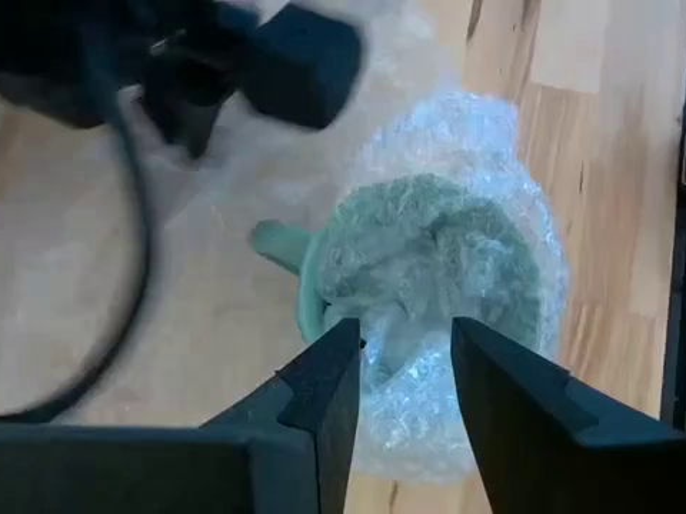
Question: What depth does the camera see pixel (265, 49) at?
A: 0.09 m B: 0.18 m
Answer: B

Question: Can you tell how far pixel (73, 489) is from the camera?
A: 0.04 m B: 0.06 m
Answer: A

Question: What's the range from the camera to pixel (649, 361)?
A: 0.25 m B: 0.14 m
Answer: A

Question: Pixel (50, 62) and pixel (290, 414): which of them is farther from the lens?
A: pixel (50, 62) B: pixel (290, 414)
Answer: A

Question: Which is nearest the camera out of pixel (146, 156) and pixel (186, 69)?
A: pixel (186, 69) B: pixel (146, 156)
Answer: A

